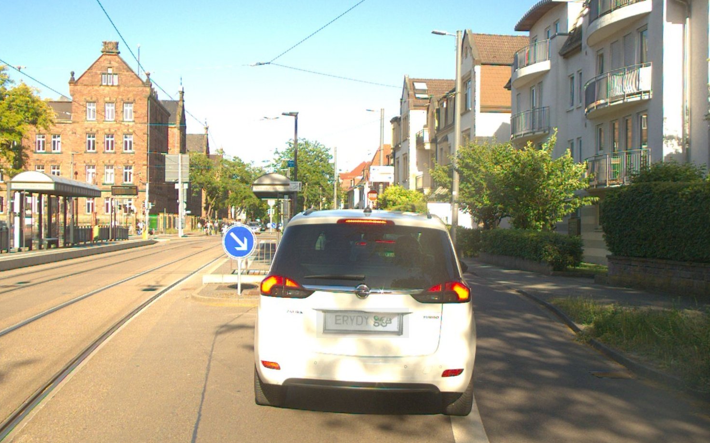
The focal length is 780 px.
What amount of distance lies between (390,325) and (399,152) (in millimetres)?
67948

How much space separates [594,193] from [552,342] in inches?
832

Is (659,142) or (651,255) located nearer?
(651,255)

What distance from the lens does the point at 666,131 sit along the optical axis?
25.3 meters

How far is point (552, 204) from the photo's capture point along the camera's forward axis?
1109 inches

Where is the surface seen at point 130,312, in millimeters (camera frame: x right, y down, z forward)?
(-3867, 1491, 13244)

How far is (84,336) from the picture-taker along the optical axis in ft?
33.9

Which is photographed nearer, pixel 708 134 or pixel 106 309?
pixel 106 309

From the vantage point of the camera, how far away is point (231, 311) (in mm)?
13225

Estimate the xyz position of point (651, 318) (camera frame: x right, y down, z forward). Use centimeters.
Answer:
(403, 126, 1066)

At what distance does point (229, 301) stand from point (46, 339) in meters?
4.66

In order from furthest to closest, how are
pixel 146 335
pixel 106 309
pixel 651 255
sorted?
pixel 651 255, pixel 106 309, pixel 146 335

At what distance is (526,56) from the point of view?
37.3 m

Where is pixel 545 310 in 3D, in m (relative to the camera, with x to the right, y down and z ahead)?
(3.61, 1.61, 14.87)

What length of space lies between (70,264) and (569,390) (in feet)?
76.9

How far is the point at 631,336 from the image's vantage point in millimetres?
10303

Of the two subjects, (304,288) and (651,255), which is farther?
(651,255)

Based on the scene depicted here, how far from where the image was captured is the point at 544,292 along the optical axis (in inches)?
694

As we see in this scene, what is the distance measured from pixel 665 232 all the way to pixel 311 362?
12889 mm

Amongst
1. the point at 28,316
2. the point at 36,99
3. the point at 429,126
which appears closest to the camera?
the point at 28,316

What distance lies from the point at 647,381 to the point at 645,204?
388 inches

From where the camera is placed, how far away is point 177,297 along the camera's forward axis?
51.8ft

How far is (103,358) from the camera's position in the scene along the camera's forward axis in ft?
28.3
